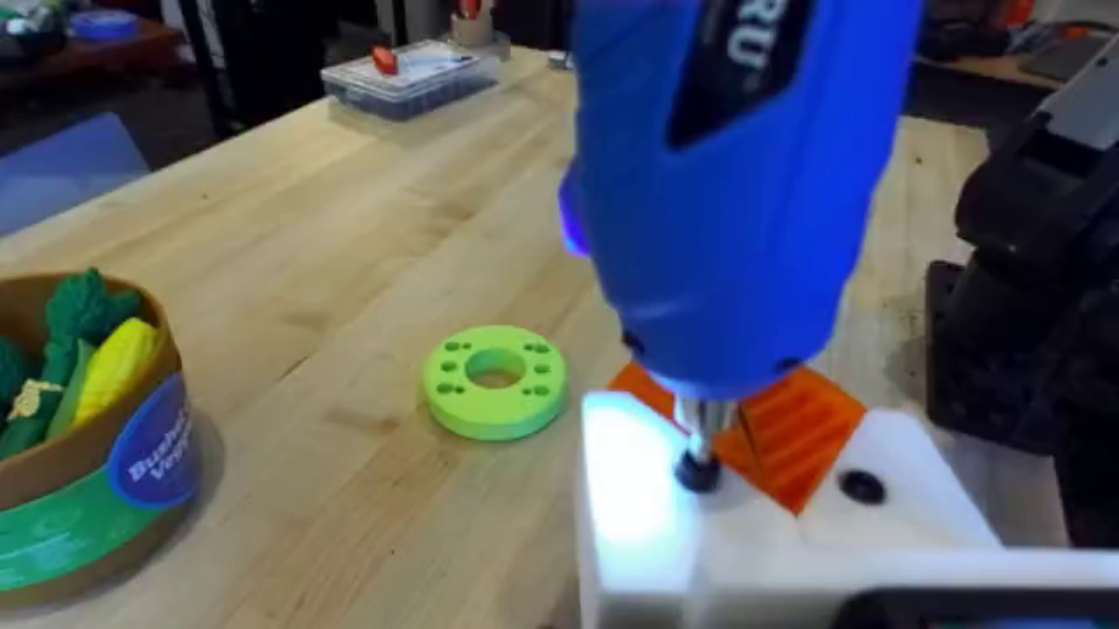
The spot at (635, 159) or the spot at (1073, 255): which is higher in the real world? The spot at (635, 159)
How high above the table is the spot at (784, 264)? 23.8 centimeters
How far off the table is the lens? 28.8 centimeters
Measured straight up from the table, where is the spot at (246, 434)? 0.0 centimeters
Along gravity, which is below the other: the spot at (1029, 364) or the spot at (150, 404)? The spot at (1029, 364)
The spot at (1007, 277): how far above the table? 7.8 centimeters
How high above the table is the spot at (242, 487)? 0.0 centimeters
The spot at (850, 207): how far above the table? 24.5 centimeters
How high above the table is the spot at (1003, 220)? 11.9 centimeters
